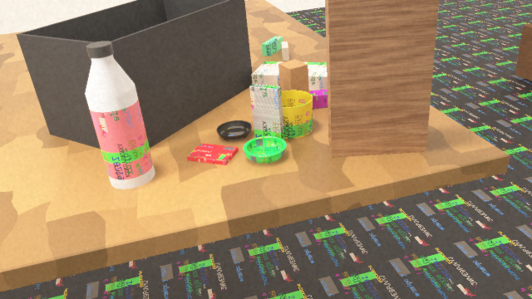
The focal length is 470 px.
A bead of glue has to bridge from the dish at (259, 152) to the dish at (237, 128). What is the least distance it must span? 30 millimeters
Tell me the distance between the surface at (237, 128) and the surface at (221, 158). 106 millimeters
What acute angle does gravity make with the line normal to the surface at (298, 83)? 90 deg
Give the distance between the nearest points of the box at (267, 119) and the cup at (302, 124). 6 millimeters
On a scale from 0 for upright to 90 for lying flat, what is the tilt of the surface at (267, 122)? 0 deg
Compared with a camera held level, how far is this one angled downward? 28 deg
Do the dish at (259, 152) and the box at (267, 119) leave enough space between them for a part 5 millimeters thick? yes
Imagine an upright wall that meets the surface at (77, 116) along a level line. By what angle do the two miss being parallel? 0 deg
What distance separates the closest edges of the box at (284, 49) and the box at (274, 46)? 22 millimeters
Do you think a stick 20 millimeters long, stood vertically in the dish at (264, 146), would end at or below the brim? no
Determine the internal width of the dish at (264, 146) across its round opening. 53 millimeters
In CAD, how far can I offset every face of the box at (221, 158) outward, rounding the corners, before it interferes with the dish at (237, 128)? 20 millimeters
